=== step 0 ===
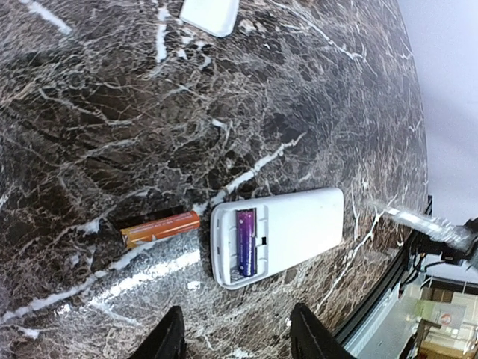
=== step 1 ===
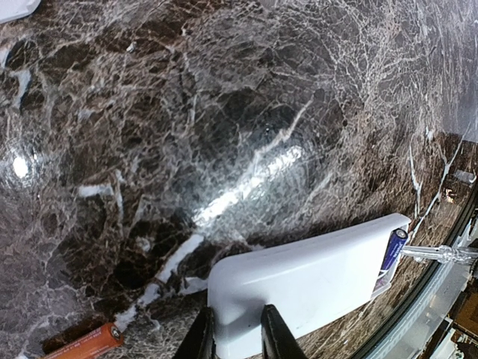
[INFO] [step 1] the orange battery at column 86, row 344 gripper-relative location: left 6 cm; down 0 cm; back 2 cm
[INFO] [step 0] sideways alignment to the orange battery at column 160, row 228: left 4 cm
